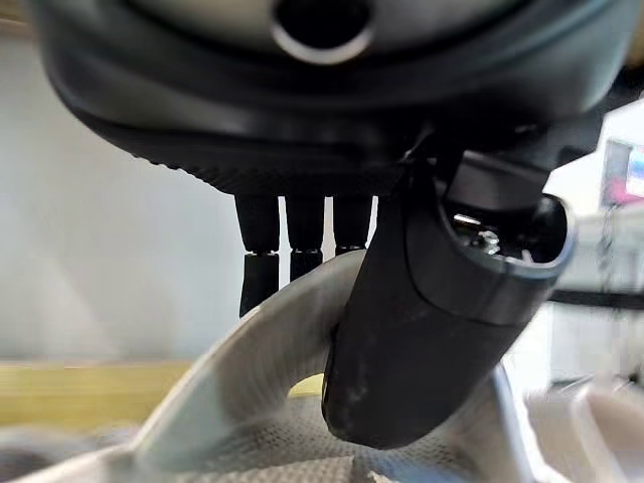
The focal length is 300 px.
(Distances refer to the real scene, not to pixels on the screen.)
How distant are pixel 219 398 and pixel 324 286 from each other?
0.130 feet

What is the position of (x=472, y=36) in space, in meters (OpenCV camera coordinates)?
(0.018, -0.028, 0.040)

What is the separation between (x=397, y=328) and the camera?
0.062 metres

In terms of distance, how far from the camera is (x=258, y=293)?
135 millimetres

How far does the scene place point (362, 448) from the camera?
0.293 ft

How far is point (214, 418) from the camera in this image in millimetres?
79

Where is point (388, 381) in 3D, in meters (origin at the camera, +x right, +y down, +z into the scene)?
(0.012, 0.030, 0.069)

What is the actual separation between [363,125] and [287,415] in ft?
0.269

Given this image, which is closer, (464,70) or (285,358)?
(464,70)

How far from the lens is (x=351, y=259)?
82mm

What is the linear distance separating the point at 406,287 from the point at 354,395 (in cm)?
3.5

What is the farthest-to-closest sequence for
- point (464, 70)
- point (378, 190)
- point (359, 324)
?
point (378, 190)
point (359, 324)
point (464, 70)

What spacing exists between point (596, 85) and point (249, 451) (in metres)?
0.109

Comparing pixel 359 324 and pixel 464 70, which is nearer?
pixel 464 70

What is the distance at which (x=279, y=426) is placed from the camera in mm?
88

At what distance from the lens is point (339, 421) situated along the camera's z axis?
8.2 centimetres

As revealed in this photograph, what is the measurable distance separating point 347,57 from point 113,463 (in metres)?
0.098

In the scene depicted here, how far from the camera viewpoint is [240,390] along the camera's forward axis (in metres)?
0.082

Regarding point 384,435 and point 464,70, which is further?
point 384,435

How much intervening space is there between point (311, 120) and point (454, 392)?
0.064 metres

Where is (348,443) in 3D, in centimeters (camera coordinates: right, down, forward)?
(0.3, 5.6, 8.9)

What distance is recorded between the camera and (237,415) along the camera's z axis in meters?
0.083

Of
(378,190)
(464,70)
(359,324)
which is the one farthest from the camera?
(378,190)
